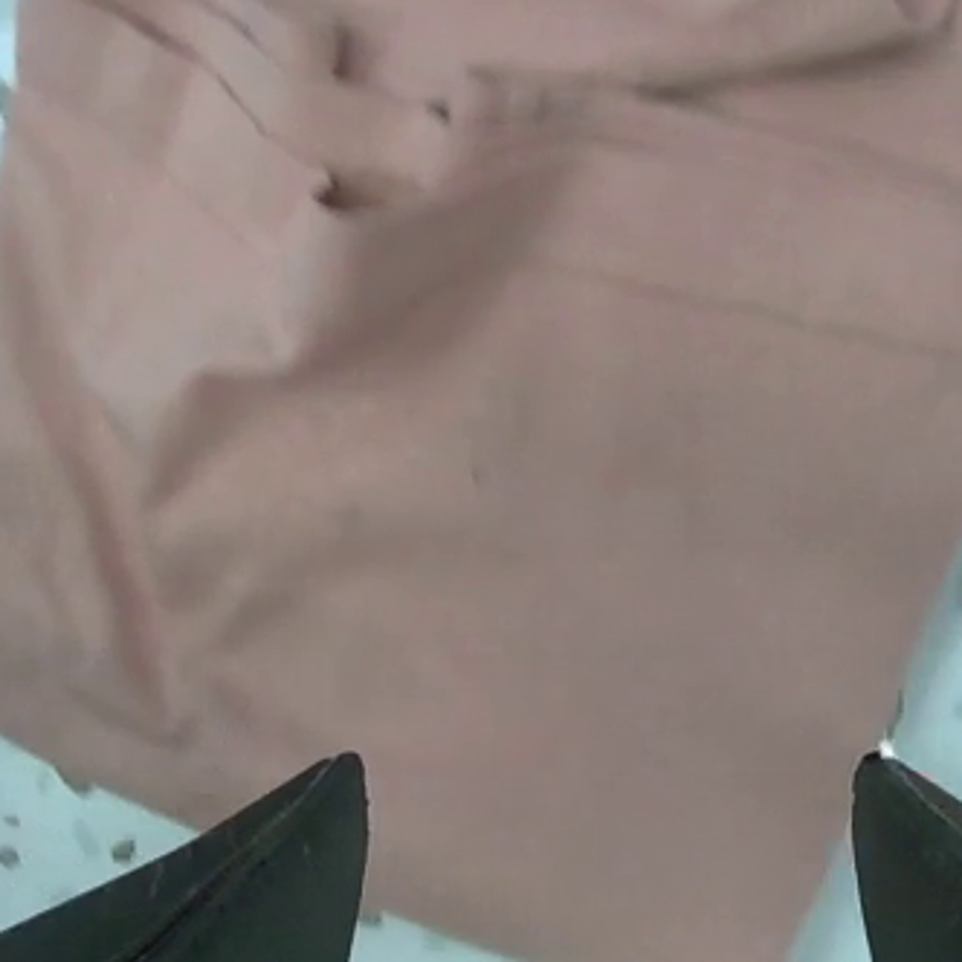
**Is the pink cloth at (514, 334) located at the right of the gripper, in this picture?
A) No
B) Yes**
A

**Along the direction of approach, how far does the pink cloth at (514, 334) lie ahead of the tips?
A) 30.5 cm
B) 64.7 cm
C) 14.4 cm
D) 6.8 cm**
C

